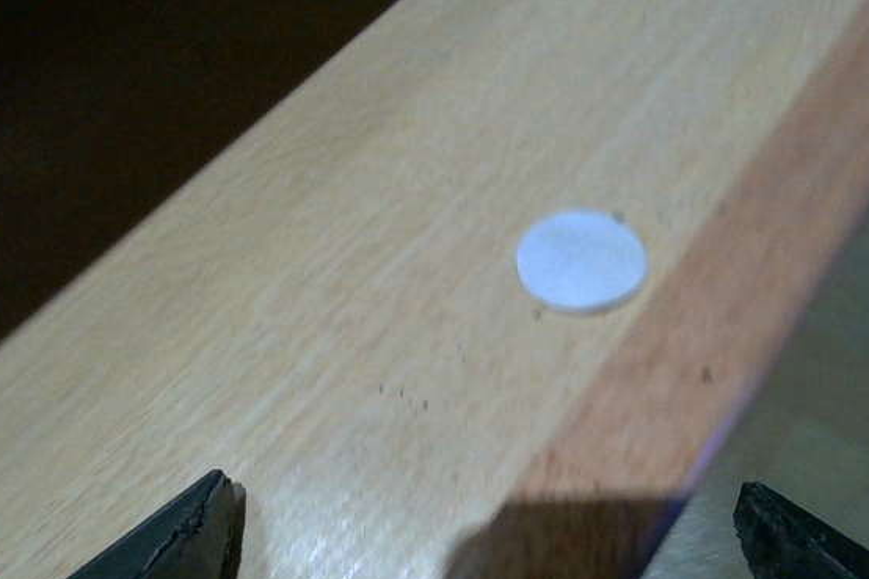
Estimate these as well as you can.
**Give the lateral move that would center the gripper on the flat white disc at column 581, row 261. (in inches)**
0.8 in right

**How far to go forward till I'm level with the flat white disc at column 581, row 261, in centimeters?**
4.0 cm

